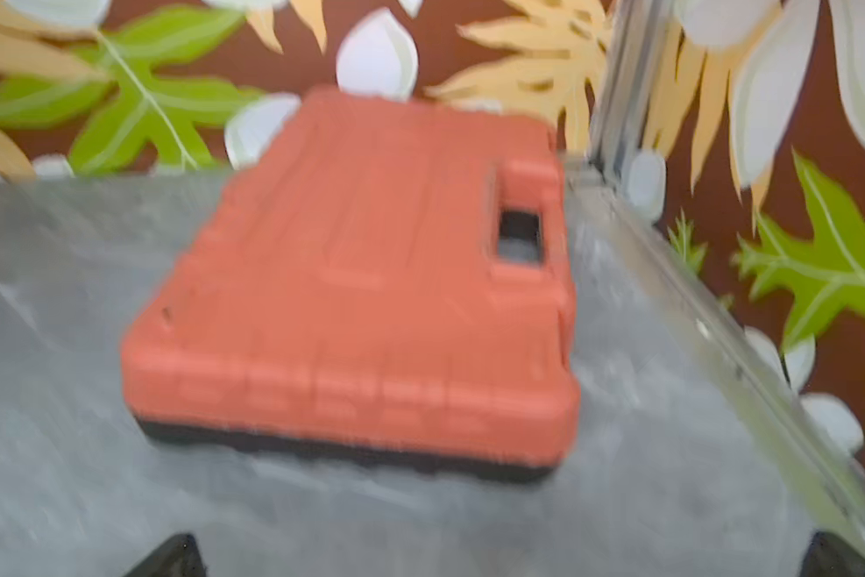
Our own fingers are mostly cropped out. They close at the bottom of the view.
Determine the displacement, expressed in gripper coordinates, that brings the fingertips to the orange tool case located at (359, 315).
60 millimeters to the left / 58 millimeters down / 153 millimeters forward
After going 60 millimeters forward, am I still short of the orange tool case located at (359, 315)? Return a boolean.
true
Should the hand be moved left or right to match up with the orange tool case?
left
